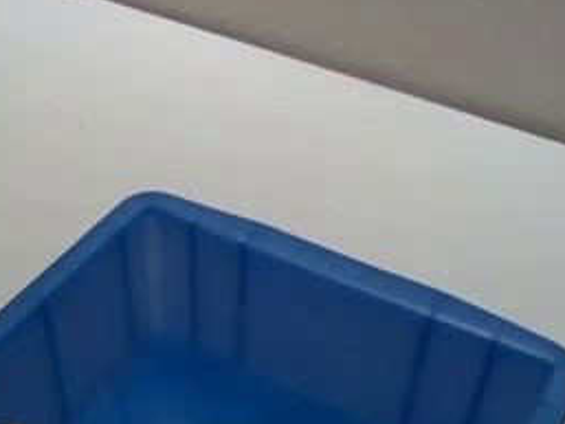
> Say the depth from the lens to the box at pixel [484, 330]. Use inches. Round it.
11 in
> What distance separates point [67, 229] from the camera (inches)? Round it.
17 in
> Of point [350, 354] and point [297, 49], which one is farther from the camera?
point [297, 49]
